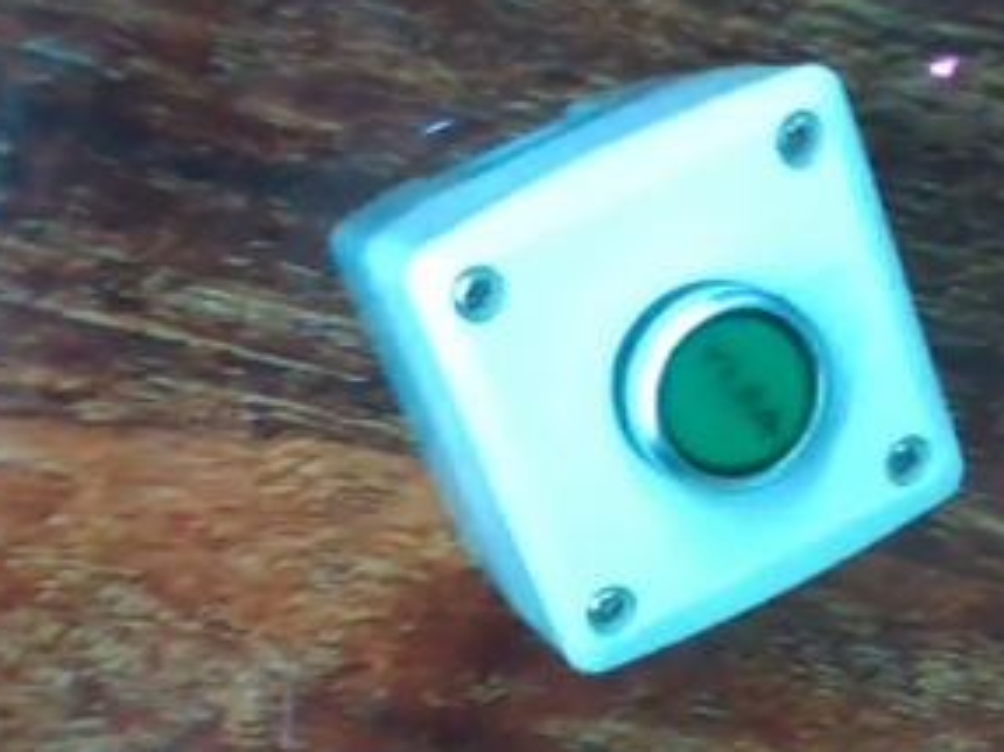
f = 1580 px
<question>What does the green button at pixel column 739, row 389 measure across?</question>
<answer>2.3cm</answer>
